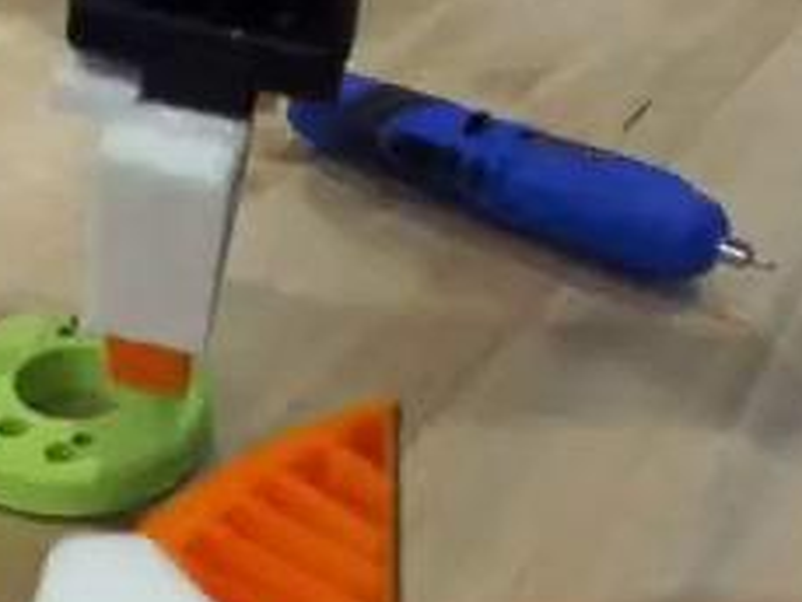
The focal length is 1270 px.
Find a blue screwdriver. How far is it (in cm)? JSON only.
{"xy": [558, 190], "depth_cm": 53.2}
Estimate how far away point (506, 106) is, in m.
0.669
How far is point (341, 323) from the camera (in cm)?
49.2
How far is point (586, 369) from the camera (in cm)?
49.0
